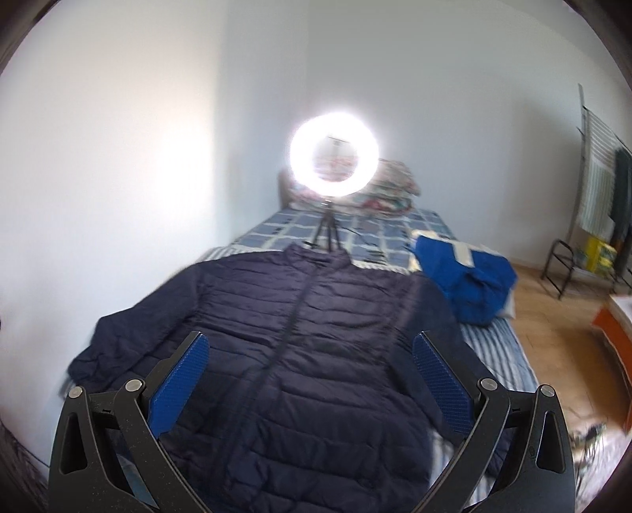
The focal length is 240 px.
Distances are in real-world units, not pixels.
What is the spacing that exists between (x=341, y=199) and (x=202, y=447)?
131.3 cm

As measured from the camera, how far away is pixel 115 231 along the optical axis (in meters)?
0.448

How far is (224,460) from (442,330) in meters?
0.440

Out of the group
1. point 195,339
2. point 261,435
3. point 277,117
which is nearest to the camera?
point 195,339

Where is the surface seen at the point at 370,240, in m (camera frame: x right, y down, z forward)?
(0.264, -0.116, 1.044)

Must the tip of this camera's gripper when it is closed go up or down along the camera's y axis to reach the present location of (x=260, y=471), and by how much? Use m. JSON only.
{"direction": "down", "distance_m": 0.221}

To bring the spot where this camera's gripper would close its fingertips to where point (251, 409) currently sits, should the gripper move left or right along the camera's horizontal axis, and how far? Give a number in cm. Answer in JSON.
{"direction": "left", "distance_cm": 8.2}

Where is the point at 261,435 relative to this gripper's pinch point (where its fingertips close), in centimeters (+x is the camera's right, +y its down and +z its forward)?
(-6.5, 18.6, 13.5)

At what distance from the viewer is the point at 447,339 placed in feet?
1.352

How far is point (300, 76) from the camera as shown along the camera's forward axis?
1.344m

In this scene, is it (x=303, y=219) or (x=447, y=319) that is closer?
(x=447, y=319)

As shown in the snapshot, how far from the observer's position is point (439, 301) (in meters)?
0.466

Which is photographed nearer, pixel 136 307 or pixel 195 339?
pixel 195 339

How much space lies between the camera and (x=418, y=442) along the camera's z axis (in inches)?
10.08

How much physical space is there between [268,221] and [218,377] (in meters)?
1.014

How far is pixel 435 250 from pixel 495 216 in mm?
1469

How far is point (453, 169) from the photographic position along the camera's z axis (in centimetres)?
146.4

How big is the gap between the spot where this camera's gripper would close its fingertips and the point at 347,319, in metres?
0.404

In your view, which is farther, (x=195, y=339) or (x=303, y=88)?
(x=303, y=88)

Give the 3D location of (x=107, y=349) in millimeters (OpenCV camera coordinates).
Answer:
(-430, 174, 365)

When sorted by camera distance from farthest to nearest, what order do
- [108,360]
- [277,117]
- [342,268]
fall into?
[277,117]
[342,268]
[108,360]

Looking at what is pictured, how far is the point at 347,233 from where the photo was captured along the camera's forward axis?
3.615 ft

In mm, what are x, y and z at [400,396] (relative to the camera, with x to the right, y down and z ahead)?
(142, 204, 327)

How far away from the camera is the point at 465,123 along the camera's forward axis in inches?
50.47

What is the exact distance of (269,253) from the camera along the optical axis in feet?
2.574

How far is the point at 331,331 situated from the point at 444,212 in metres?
1.591

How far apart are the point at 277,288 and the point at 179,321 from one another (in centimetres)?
26.4
